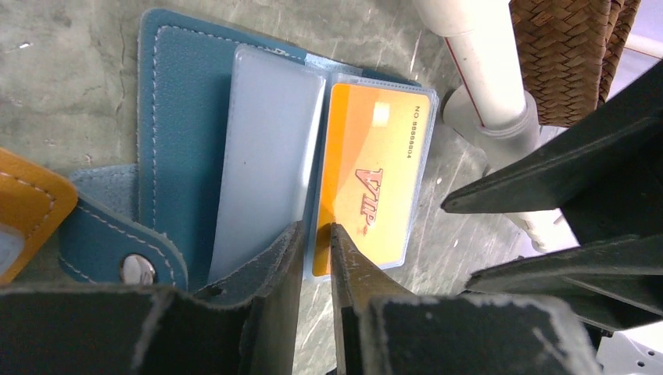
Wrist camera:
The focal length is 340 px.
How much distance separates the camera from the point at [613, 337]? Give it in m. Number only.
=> 0.388
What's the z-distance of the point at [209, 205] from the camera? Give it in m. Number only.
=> 0.116
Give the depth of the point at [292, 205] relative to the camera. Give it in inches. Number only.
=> 5.3
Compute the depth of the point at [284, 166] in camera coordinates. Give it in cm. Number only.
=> 12.6
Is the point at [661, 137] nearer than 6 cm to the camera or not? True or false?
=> false
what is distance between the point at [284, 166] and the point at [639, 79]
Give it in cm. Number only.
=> 15.5
